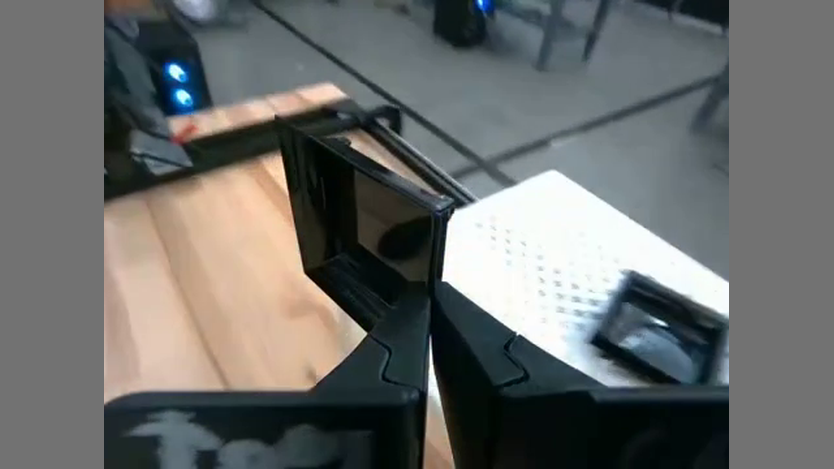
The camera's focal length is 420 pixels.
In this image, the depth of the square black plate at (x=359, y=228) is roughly 0.12 m.
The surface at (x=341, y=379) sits 0.06 m from the camera.
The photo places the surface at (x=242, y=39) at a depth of 3.23 m.
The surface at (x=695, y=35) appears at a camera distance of 4.22 m.
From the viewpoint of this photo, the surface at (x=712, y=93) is 2.74 m away.
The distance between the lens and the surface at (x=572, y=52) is 3.54 m.
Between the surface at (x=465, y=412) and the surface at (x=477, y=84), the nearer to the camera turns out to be the surface at (x=465, y=412).
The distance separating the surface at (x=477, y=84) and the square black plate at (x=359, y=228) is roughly 3.07 m.
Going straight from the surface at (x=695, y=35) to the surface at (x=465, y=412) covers 5.34 m.
